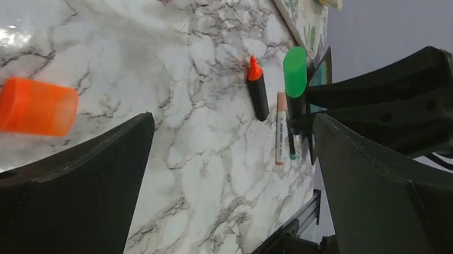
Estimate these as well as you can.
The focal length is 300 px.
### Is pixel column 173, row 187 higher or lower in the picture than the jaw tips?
Lower.

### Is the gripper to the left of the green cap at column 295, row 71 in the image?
Yes.

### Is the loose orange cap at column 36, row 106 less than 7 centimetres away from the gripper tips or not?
No.

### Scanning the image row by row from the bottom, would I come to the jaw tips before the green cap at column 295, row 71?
Yes.

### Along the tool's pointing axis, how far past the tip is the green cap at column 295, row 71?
67 millimetres.

